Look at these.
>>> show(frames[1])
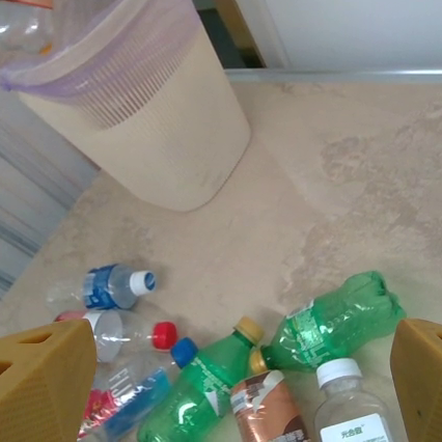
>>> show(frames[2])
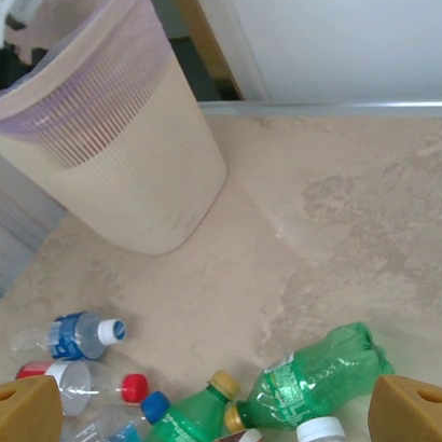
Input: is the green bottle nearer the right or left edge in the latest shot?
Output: right
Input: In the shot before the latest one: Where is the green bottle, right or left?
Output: right
